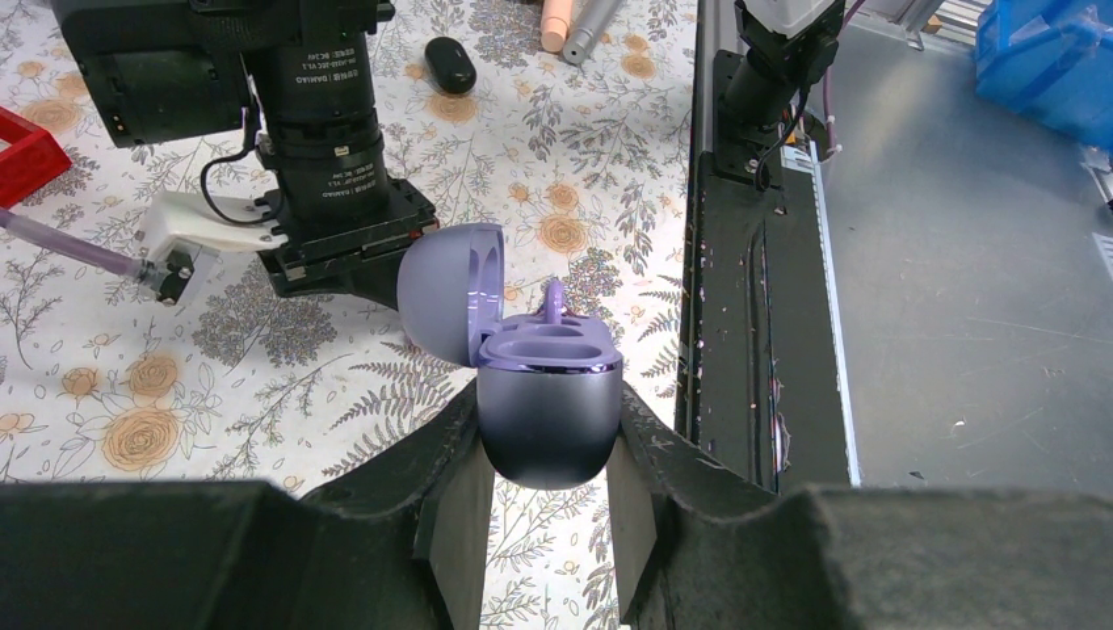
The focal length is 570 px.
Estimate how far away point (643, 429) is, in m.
0.104
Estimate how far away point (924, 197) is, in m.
0.600
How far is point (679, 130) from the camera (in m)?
0.577
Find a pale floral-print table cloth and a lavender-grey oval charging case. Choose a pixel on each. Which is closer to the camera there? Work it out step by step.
Pale floral-print table cloth: at (238, 386), depth: about 36.4 cm
Lavender-grey oval charging case: at (546, 357), depth: about 9.7 cm
Comparison: 9.7 < 36.4
Answer: lavender-grey oval charging case
